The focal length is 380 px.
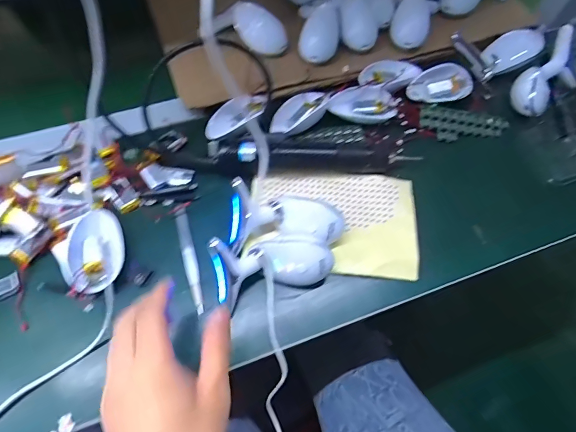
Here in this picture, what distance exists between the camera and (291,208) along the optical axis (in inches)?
15.36

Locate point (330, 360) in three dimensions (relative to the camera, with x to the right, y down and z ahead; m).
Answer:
(0.068, 0.228, 0.594)

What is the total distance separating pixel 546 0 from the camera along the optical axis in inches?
22.91

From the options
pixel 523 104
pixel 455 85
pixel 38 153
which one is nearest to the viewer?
pixel 38 153

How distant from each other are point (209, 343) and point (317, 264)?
13.2 cm

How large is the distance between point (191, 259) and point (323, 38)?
0.337 meters

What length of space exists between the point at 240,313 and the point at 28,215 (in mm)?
237

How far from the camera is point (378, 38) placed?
1.704 ft

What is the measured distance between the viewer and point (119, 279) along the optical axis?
37.3 cm

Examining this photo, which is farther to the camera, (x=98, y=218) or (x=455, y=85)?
(x=455, y=85)

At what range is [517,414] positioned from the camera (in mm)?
1011

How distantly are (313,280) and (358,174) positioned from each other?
5.83 inches

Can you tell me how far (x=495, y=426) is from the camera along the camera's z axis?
1014 mm

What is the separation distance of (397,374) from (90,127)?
512mm

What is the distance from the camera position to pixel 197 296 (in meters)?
0.378

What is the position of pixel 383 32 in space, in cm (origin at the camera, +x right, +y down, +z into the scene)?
(13.4, -25.8, 52.6)

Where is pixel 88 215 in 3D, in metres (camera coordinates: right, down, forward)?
(-0.205, 0.000, 0.385)

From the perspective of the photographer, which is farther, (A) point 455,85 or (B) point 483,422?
(B) point 483,422

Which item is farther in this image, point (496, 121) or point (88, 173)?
point (496, 121)

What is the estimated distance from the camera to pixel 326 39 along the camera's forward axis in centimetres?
50.2

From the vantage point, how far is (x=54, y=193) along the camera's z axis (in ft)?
1.321

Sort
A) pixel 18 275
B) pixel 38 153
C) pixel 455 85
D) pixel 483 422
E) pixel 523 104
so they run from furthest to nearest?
1. pixel 483 422
2. pixel 455 85
3. pixel 523 104
4. pixel 38 153
5. pixel 18 275

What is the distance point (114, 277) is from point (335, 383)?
338mm
